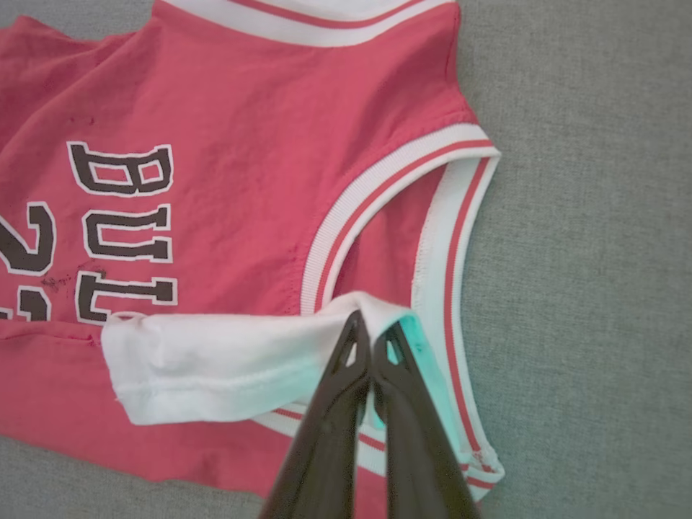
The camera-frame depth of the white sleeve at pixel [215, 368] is 14.1 cm.
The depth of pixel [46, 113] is 23.2 cm.
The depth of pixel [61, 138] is 23.0 cm.
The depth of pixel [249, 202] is 19.9 cm.
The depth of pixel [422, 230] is 17.6 cm.
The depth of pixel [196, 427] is 17.5 cm.
